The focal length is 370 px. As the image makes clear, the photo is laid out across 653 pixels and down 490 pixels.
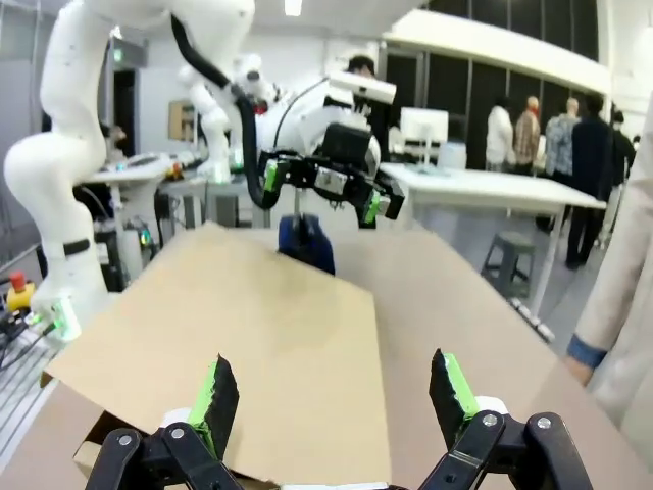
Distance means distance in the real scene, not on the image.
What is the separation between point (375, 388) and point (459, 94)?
6.640 metres

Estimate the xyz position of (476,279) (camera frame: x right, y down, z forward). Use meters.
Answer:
(0.266, 0.043, 0.618)

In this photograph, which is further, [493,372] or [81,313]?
[81,313]

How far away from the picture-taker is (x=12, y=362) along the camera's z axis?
0.492 meters

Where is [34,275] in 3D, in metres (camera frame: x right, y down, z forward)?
(-2.342, 0.163, 2.321)

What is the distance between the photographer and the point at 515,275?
8.557 ft

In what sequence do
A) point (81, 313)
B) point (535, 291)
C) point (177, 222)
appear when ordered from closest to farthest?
point (81, 313) < point (177, 222) < point (535, 291)

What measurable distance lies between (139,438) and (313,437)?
0.125 m

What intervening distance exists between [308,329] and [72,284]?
1.752ft

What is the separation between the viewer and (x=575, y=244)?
304.8 centimetres

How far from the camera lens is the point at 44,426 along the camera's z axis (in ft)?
0.844

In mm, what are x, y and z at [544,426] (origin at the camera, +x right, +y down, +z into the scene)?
(62, 49, 85)

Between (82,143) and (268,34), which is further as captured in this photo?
(268,34)

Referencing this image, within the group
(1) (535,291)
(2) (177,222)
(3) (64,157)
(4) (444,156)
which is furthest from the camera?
(4) (444,156)

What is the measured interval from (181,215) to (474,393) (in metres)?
2.213

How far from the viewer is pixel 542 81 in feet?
18.000

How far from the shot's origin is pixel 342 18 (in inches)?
174.62

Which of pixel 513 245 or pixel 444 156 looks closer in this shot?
pixel 513 245

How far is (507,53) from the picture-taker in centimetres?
534.9

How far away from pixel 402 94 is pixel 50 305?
6.172 m

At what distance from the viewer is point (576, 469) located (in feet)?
0.222

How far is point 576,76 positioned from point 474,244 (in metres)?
5.061

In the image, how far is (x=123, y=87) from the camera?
15.403 feet
